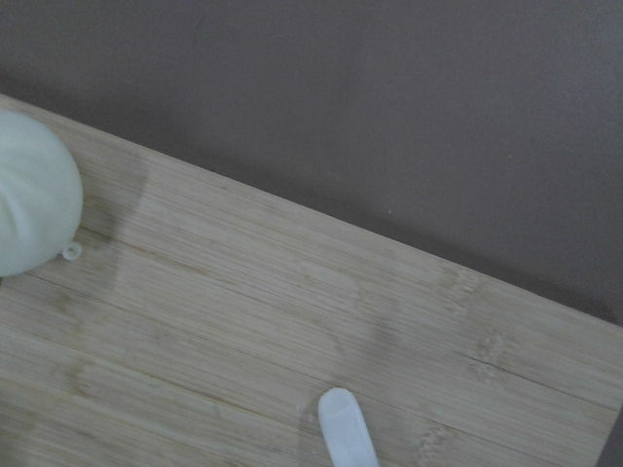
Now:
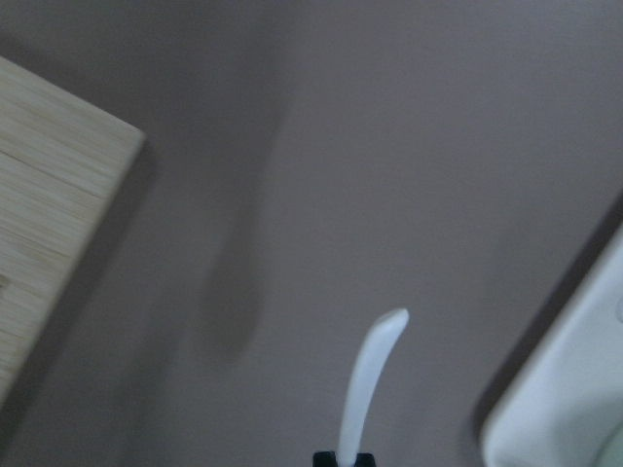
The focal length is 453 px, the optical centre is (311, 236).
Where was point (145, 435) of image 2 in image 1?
out of view
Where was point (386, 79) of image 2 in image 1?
out of view
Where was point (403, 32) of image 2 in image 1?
out of view
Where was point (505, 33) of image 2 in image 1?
out of view
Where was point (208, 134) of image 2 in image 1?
out of view
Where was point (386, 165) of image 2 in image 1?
out of view
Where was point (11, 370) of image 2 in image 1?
out of view
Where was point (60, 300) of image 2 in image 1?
out of view
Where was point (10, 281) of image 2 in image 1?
out of view
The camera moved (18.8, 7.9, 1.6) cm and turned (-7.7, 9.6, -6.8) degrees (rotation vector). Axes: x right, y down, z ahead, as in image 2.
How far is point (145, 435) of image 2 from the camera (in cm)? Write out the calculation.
Same point in image 1: out of view, so can't triangulate
Depth ≈ 24.3 cm
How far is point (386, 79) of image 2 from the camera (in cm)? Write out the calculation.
Same point in image 1: out of view, so can't triangulate
Depth ≈ 22.6 cm
